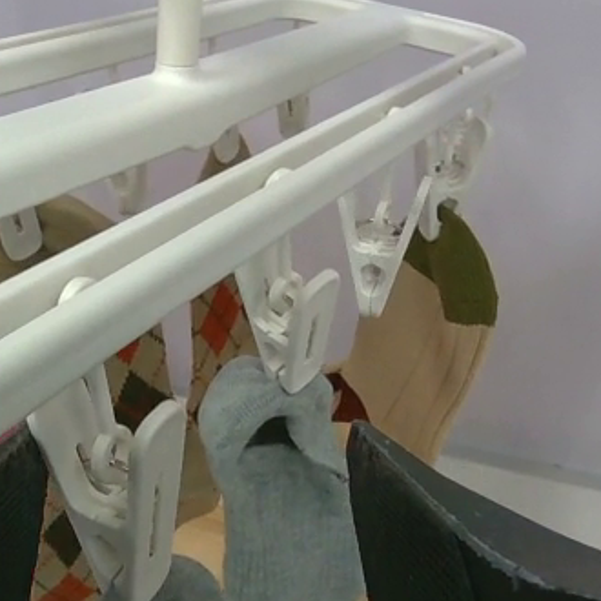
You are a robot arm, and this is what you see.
1. The clip at (x=139, y=490) — depth, in inches?
6 inches
